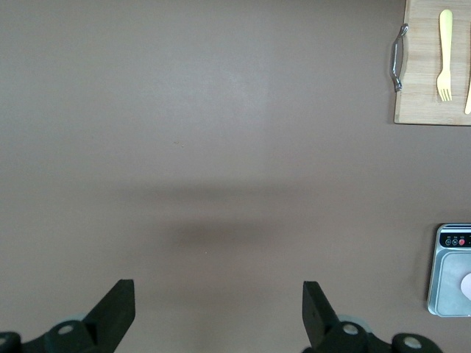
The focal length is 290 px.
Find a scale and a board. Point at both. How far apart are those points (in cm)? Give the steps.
Scale: at (451, 273), depth ~ 57.6 cm
Board: at (427, 88), depth ~ 52.9 cm
Difference in the image plane ~ 37.1 cm
Depth difference = 57.6 - 52.9 = 4.7 cm
Distance = sqrt(difference in the image plane**2 + depth difference**2) = sqrt(37.1**2 + 4.7**2) = 37.4 cm
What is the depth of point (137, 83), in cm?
50.3
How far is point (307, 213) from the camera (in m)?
0.568
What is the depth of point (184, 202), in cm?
54.8
